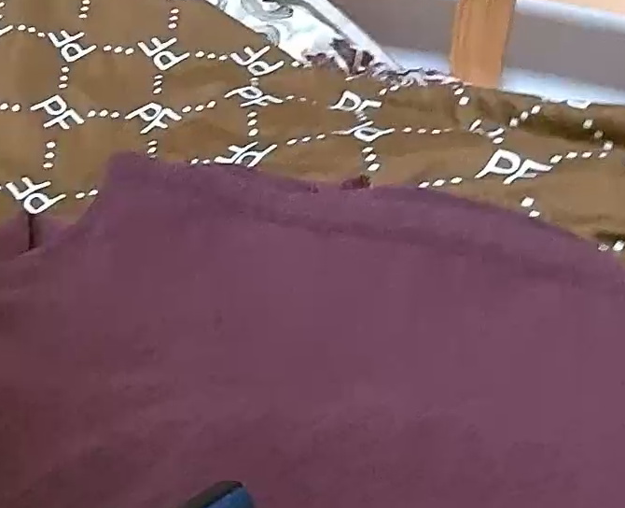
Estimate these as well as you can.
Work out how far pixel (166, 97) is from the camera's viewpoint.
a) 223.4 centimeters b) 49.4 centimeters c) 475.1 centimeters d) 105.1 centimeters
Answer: b) 49.4 centimeters
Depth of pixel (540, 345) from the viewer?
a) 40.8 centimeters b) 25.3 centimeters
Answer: b) 25.3 centimeters
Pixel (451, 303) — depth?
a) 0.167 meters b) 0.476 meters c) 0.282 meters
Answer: c) 0.282 meters
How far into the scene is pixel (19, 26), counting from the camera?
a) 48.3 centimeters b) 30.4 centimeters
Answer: a) 48.3 centimeters
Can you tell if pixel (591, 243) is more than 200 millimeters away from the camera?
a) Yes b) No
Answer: a) Yes
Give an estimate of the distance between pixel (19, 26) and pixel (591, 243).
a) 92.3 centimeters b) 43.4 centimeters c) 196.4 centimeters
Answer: b) 43.4 centimeters
